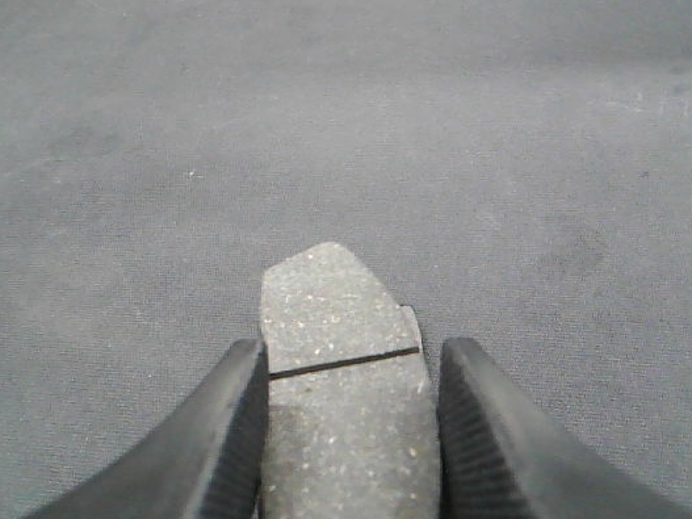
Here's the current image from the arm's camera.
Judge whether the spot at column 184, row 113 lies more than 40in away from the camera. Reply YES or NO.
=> NO
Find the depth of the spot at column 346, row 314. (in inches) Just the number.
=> 5.9
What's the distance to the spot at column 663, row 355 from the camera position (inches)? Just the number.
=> 15.7
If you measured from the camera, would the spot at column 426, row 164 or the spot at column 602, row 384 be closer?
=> spot at column 602, row 384
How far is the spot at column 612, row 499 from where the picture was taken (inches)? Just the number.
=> 2.8
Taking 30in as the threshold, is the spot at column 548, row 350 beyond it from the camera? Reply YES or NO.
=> NO
